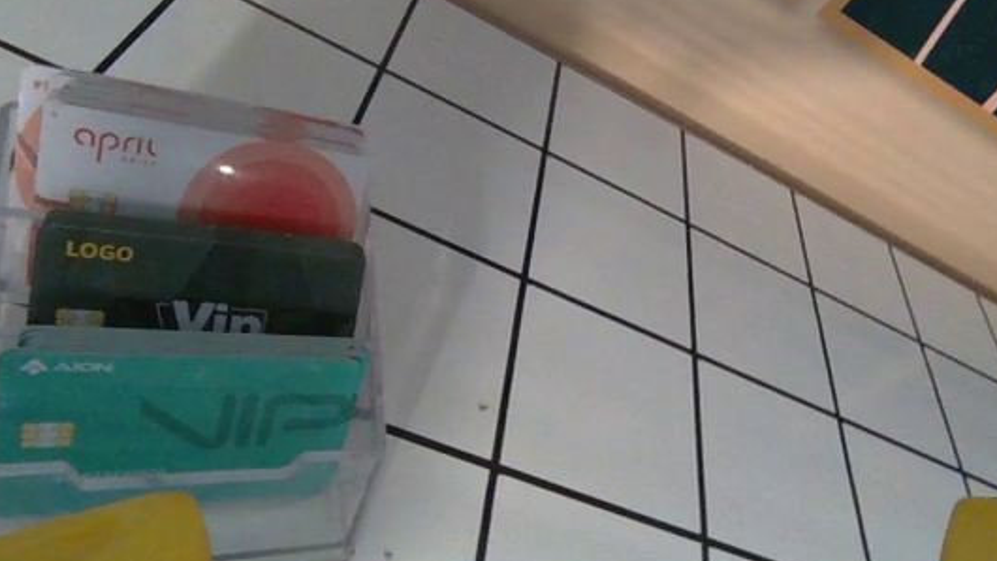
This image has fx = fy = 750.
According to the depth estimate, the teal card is 18 cm from the camera.
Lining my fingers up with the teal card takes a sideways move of 12 cm to the left.
